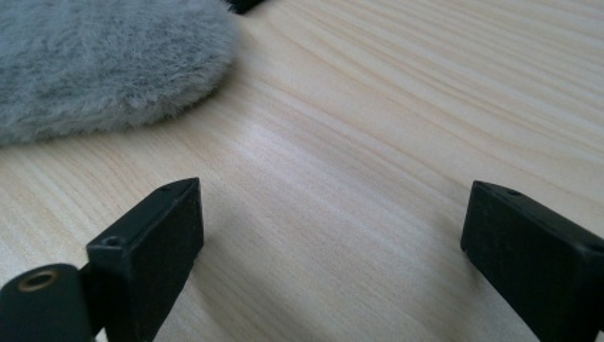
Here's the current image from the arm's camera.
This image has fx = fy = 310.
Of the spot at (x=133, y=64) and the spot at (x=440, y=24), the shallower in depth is the spot at (x=133, y=64).
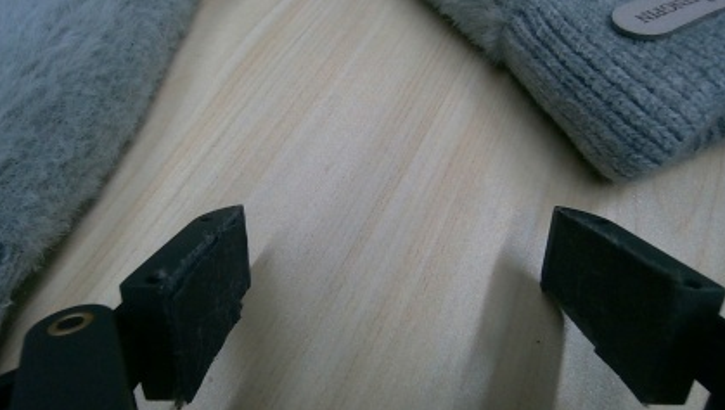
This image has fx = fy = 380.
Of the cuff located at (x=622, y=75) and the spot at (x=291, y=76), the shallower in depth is the cuff located at (x=622, y=75).
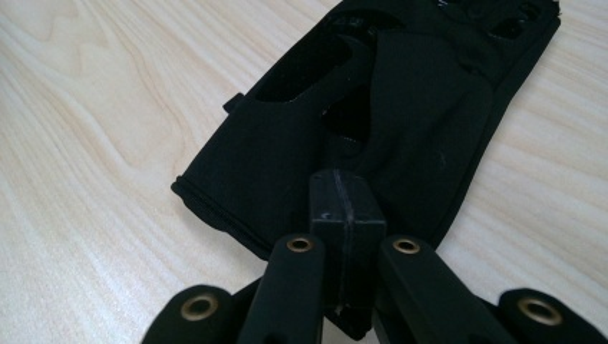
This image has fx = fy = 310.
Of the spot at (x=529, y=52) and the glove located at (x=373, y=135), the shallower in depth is the glove located at (x=373, y=135).
